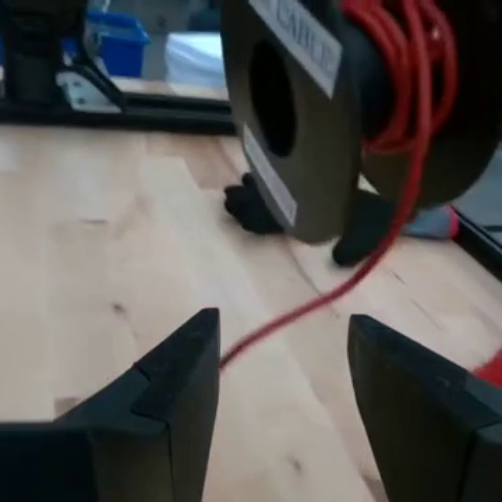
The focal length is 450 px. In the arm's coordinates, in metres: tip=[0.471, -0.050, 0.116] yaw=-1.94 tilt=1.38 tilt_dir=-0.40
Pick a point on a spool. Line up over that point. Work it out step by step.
Spool: at (313, 109)
Spot straight below the gripper: (289, 329)
Gap right in the picture: about -0.007 m (as if seen from straight overhead; perspective puts the point's pixel right of the landing spot)
Gap up in the picture: about 0.004 m
Picture right, in the arm's axes = (cos(yaw), sin(yaw)) = (cos(-1.94), sin(-1.94)) = (-0.361, -0.933)
Picture up, in the arm's axes = (-sin(yaw), cos(yaw)) = (0.933, -0.361)
Move = gap right * picture right + gap up * picture up = -0.007 * (-0.361, -0.933) + 0.004 * (0.933, -0.361) = (0.006, 0.005) m
New position = tip + move = (0.471, -0.050) + (0.006, 0.005) = (0.477, -0.045) m
Distance to move = sqrt(0.006^2 + 0.005^2) = 0.008 m
Lined up before the move (within 0.02 m)? 0.008 < 0.02, so yes
